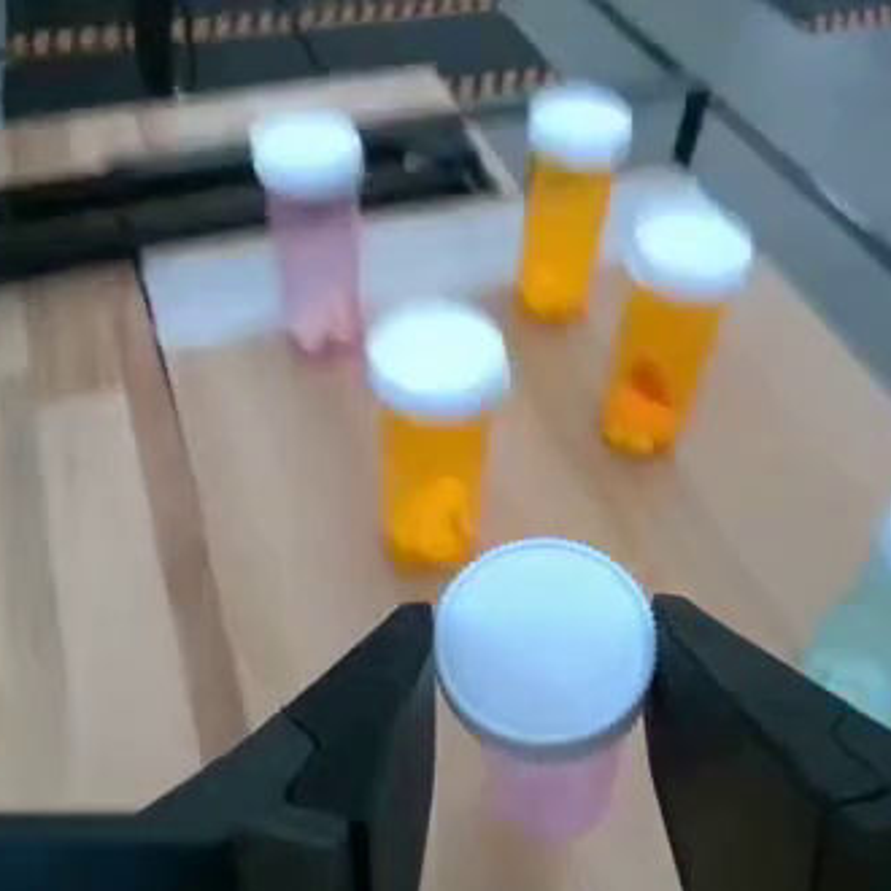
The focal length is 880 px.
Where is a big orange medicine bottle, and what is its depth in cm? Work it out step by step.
Location: (579, 117)
Edge pixels: (567, 319), (583, 84)
Span in pixels = sqrt((583 - 567)^2 + (319 - 84)^2) = 236 px
True span: about 6.6 cm
Depth = focal length * true span / span in pixels = 880 * 6.6 / 236 = 24.6 cm
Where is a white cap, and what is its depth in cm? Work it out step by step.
Location: (541, 608)
Edge pixels: (545, 538), (545, 754)
Span in pixels = 754 - 538 = 216 px
True span: about 2.5 cm
Depth = focal length * true span / span in pixels = 880 * 2.5 / 216 = 10.2 cm
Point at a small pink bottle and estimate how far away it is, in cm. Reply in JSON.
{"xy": [309, 149], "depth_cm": 21.0}
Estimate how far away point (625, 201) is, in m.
0.31
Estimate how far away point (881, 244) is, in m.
2.03
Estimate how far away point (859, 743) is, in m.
0.07
